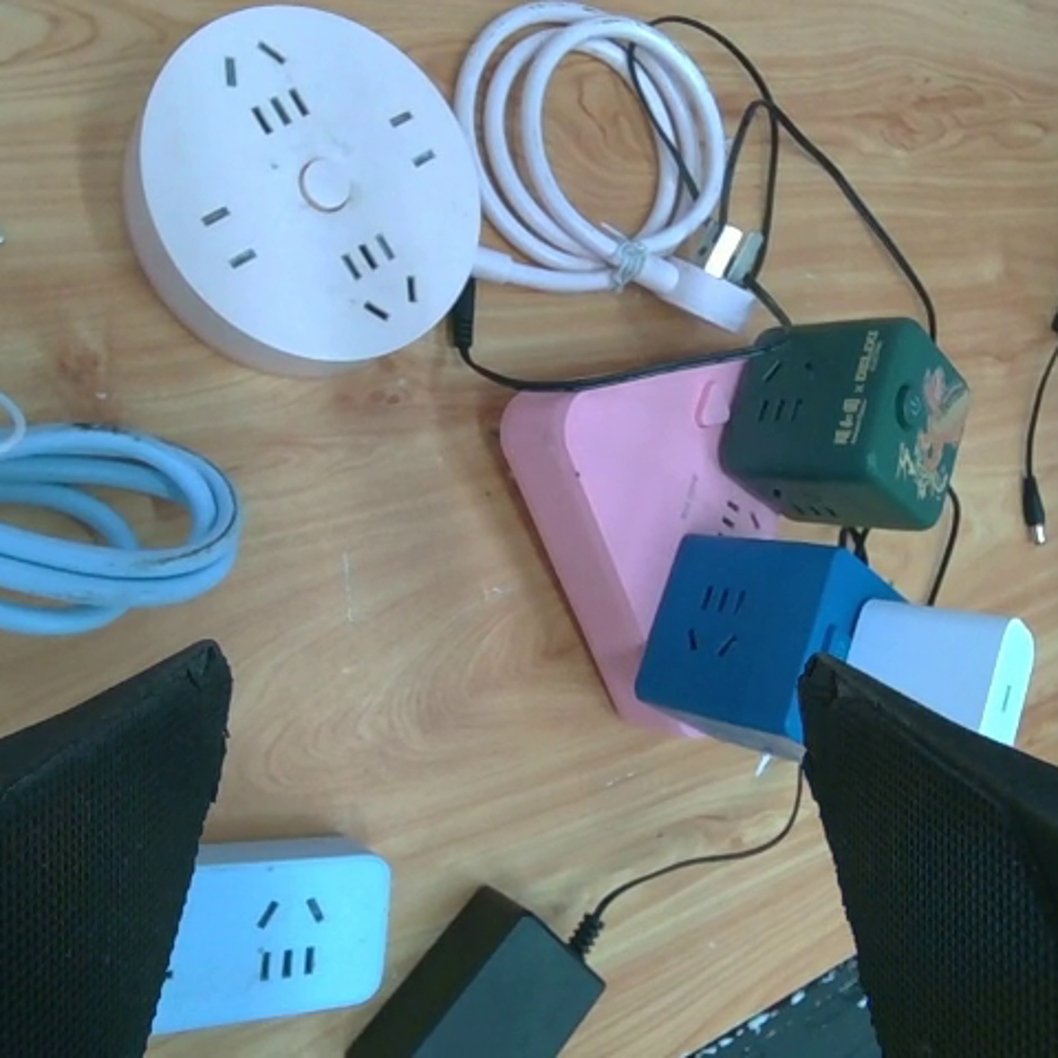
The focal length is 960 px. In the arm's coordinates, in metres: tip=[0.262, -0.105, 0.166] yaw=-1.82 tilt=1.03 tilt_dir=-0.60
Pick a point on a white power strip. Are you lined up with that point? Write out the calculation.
White power strip: at (285, 931)
Where the gripper would land if lowered straight down: (253, 623)
Gap right in the picture ≈ 0.006 m
Gap up in the picture ≈ -0.084 m
Picture right, in the arm's axes = (cos(yaw), sin(yaw)) = (cos(-1.82), sin(-1.82)) = (-0.247, -0.969)
Picture up, in the arm's axes = (-sin(yaw), cos(yaw)) = (0.969, -0.247)
Move = gap right · picture right + gap up · picture up = 0.006 · (-0.247, -0.969) + (-0.084) · (0.969, -0.247) = (-0.083, 0.015) m
New position = tip + move = (0.262, -0.105) + (-0.083, 0.015) = (0.179, -0.090) m
Length of the move = √((-0.083)² + 0.015²) = 0.084 m
Lined up (within 0.02 m)? 0.084 ≥ 0.02, so no
